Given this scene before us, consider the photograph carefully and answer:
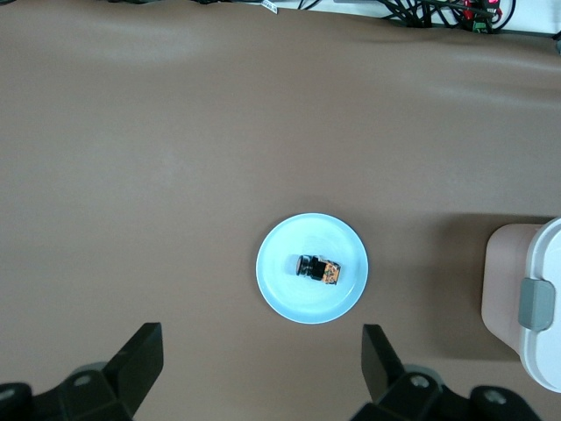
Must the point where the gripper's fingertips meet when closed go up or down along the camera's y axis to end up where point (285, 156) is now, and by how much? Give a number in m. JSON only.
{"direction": "up", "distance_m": 0.160}

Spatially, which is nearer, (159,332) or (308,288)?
(159,332)

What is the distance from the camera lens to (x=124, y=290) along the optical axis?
0.577 metres

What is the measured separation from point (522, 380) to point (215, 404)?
548 mm

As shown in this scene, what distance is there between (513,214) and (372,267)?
0.262 metres

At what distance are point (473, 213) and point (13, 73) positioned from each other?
2.656 feet

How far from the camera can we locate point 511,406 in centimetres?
9.2

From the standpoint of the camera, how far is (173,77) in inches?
22.18

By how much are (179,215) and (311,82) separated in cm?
31.5

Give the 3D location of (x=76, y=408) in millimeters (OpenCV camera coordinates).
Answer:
(-55, 51, 89)

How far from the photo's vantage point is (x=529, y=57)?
575 mm

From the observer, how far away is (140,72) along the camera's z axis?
1.843 ft

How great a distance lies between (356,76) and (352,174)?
165mm

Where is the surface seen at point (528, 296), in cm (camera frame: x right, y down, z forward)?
(31.9, 10.6, 43.8)

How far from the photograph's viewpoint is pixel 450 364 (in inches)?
23.50

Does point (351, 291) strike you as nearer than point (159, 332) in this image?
No

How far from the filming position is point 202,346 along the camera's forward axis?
0.585 metres

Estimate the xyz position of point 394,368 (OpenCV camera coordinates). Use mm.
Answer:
(38, 53, 116)

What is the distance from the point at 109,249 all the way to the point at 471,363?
2.172 ft

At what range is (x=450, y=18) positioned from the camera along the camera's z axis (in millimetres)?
567

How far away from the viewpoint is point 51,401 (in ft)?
0.333

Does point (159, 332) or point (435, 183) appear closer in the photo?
point (159, 332)

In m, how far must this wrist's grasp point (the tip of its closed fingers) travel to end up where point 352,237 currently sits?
0.424

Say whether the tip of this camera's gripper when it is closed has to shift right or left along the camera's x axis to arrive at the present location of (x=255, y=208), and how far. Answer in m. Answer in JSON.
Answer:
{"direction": "left", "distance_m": 0.037}

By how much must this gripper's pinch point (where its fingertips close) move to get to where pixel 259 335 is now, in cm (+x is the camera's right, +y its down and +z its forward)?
(-3.2, 14.7, 42.2)
